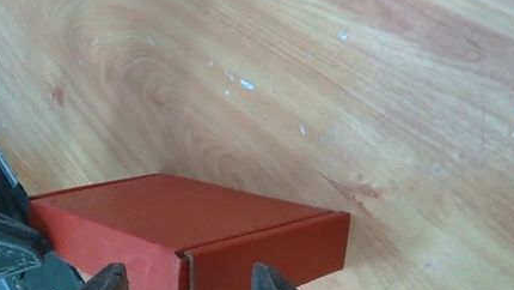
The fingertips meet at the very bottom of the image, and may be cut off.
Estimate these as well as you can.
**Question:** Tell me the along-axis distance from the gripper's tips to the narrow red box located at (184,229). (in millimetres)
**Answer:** 32

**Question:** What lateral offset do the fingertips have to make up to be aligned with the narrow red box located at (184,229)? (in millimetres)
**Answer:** right 4

